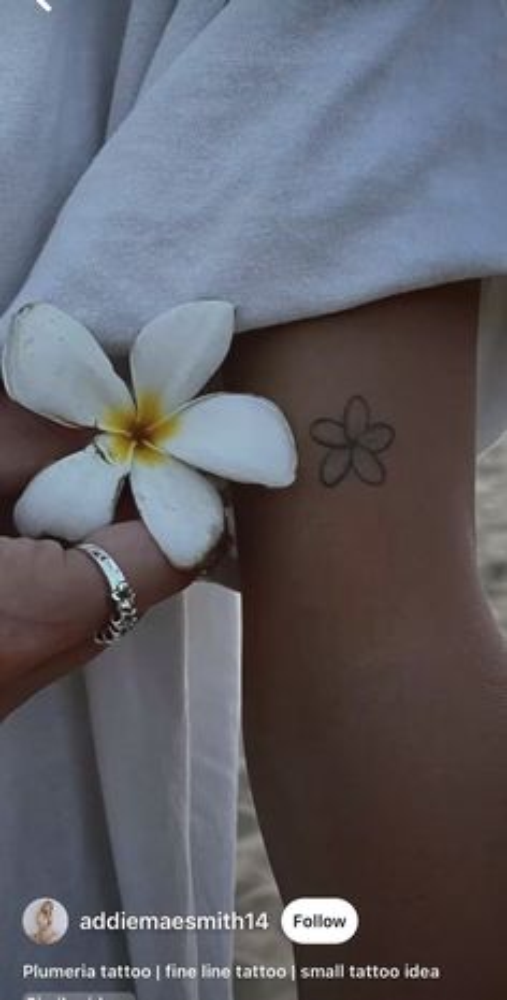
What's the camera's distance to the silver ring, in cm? Approx. 63 cm
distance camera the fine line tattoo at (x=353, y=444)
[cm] Approx. 63 cm
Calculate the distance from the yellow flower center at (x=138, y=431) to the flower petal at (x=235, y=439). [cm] Approx. 3 cm
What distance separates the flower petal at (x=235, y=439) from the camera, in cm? Approx. 63 cm
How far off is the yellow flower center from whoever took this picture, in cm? Approx. 65 cm
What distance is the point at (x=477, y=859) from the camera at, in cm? Approx. 62 cm
